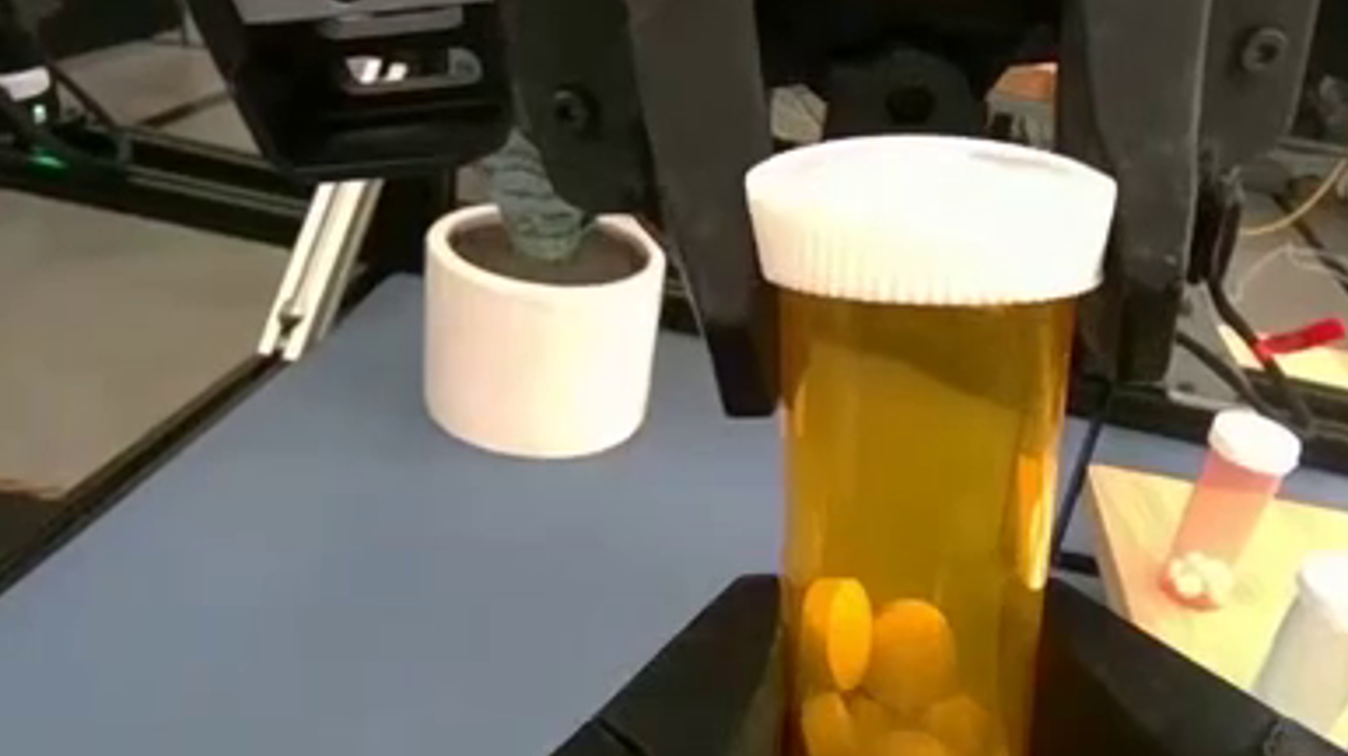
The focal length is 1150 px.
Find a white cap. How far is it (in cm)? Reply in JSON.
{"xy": [940, 222], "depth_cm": 7.6}
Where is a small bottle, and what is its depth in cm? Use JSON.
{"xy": [1251, 446], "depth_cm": 34.5}
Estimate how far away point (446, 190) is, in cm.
56.5
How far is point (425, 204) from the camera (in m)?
0.560
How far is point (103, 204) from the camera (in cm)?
61.1
